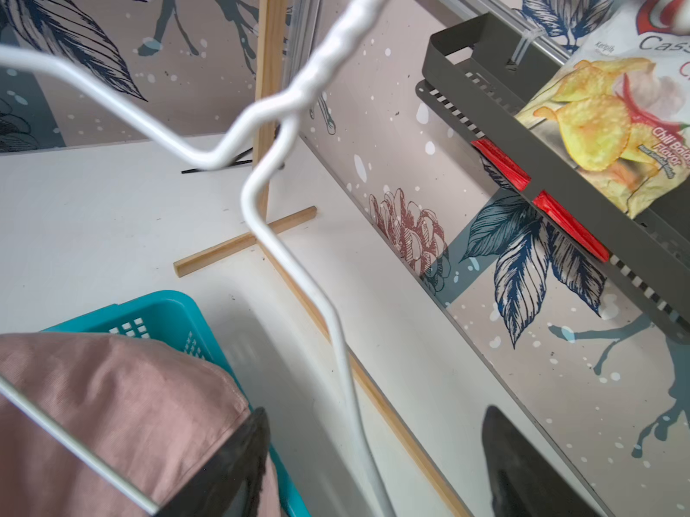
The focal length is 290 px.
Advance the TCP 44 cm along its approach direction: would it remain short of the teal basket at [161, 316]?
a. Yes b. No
b.
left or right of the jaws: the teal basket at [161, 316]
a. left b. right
a.
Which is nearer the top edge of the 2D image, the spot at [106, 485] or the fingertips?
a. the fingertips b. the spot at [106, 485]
a.
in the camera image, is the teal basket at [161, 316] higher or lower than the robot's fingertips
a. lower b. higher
b.
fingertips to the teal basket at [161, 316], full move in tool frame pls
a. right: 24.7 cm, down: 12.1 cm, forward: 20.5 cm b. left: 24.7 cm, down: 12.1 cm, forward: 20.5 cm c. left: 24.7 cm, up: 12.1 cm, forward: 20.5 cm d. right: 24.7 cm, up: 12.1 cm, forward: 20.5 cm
b.
